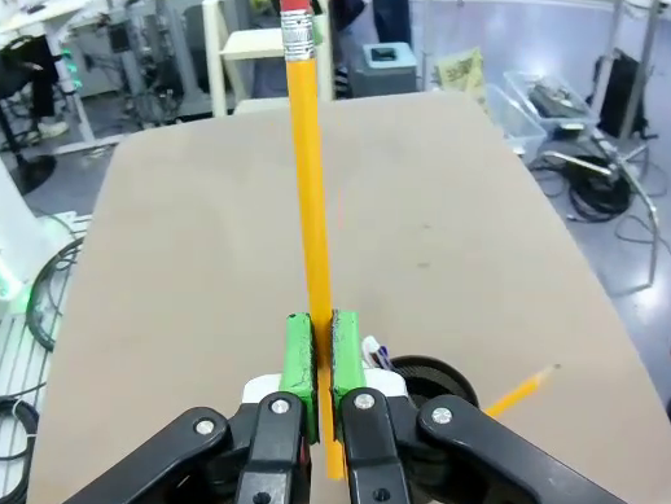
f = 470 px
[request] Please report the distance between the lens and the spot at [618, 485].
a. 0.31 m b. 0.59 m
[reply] a. 0.31 m
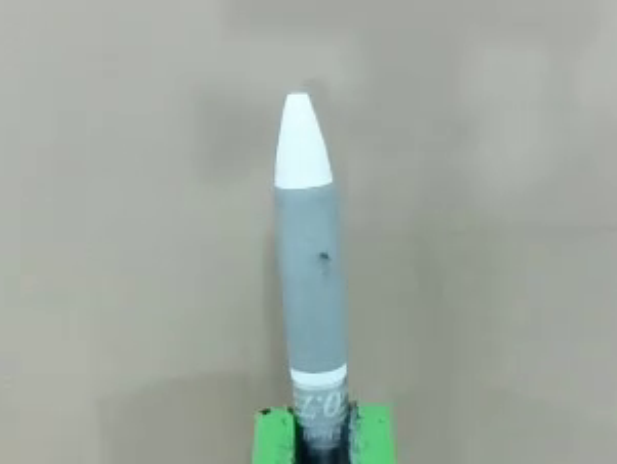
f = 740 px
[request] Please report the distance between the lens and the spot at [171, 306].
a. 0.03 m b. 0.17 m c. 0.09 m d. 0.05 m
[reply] b. 0.17 m
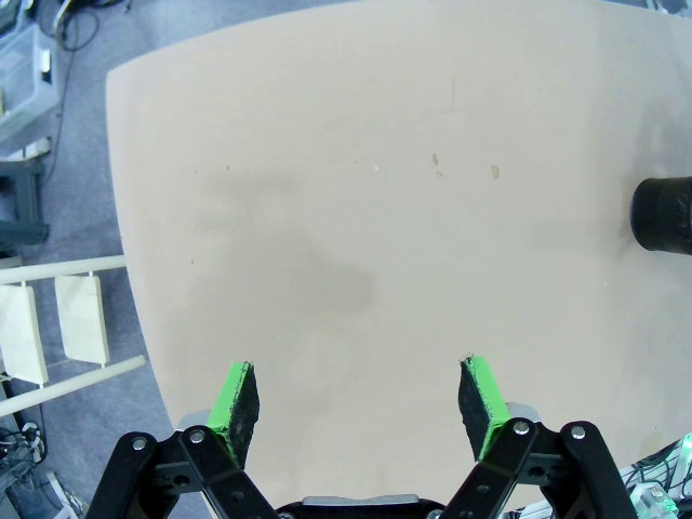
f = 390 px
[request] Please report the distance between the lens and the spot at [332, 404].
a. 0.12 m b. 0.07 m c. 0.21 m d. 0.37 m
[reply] d. 0.37 m
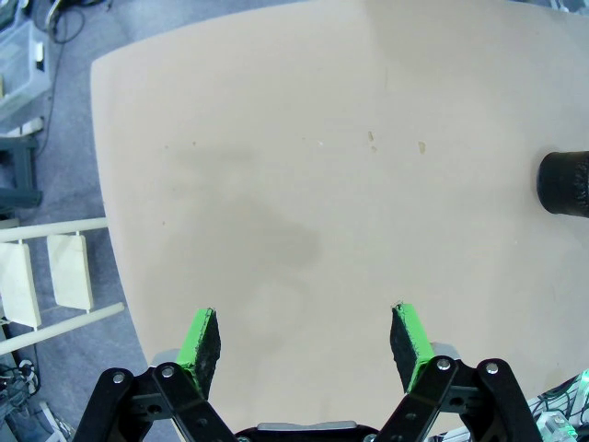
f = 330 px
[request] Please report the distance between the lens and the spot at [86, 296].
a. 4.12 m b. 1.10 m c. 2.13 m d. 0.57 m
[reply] b. 1.10 m
